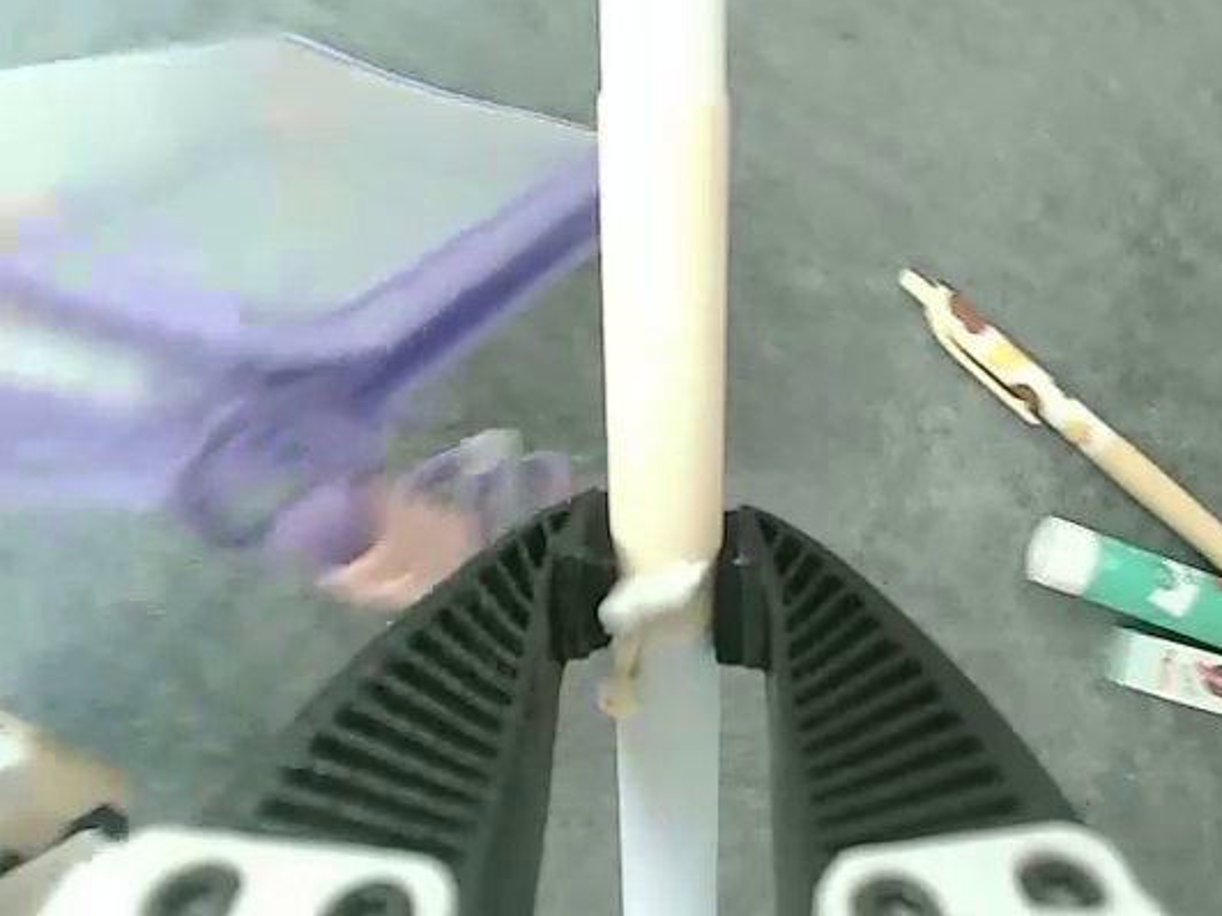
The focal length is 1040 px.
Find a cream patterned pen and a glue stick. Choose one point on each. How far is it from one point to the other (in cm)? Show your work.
Cream patterned pen: pixel (986, 353), depth: about 32.2 cm
Glue stick: pixel (1078, 560), depth: about 30.8 cm
Difference across the image: about 6.5 cm
Depth difference = 32.2 - 30.8 = 1.4 cm
Distance = sqrt(difference across the image^2 + depth difference^2) = sqrt(6.5^2 + 1.4^2) = 6.6 cm
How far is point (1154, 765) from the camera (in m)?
0.31
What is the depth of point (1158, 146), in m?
0.34
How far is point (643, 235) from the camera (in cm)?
11.1
